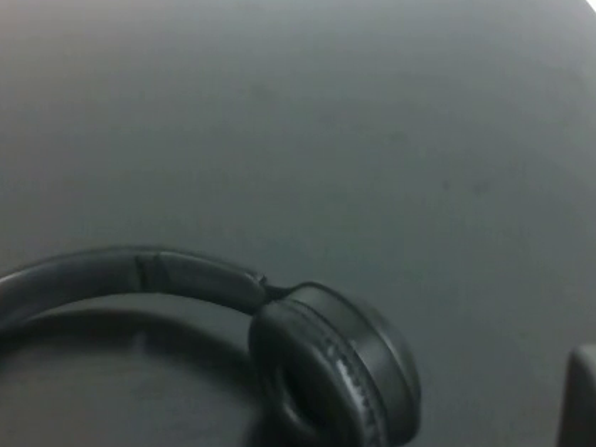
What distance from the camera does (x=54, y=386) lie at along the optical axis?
0.340 metres

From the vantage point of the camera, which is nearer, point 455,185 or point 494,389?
point 494,389

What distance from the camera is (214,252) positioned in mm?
405

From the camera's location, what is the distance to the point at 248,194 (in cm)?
44.0

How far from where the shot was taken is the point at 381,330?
0.307 meters

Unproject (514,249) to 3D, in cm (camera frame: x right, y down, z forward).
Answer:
(10.6, 1.3, 42.3)

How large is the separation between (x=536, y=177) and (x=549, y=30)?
0.171m

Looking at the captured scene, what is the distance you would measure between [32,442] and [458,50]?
0.375 metres

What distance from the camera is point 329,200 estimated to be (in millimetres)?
441

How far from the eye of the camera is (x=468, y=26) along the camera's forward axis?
23.33 inches

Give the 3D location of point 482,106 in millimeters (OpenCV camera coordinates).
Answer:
(111, -71, 519)

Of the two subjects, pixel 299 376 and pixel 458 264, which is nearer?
pixel 299 376

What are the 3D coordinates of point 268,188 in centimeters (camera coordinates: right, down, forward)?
(-1.5, -1.8, 44.5)

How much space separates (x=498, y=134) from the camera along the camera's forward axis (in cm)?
49.8

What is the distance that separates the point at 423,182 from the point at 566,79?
0.155m

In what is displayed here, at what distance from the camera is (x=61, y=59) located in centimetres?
52.4

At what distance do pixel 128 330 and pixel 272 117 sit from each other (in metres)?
0.178

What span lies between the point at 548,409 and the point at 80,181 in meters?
0.249

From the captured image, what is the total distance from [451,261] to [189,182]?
13.9 cm

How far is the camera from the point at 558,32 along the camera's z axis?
597 millimetres
